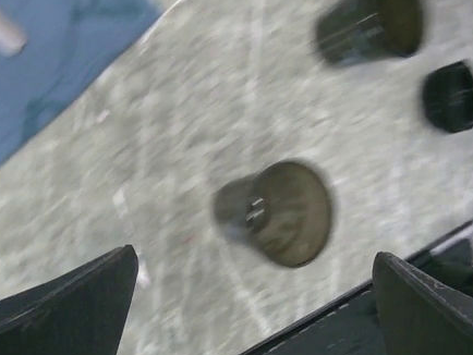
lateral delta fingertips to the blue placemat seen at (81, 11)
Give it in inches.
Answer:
5.9 in left.
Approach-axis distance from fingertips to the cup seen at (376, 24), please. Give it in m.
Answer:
0.292 m.
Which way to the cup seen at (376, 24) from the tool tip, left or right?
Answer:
Right.
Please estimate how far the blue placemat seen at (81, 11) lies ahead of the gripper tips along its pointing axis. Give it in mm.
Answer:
257 mm.
